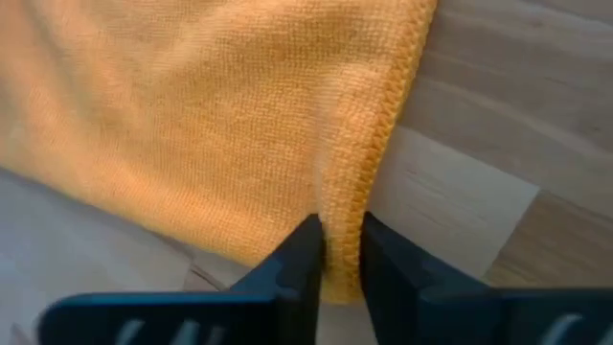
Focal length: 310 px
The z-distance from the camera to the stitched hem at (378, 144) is 9.6 cm.
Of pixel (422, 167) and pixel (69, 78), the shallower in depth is pixel (422, 167).
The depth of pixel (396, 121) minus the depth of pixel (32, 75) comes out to -7.3 cm.
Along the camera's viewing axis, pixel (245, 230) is 12.0 cm out.
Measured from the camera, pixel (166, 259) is 14.8 cm away.
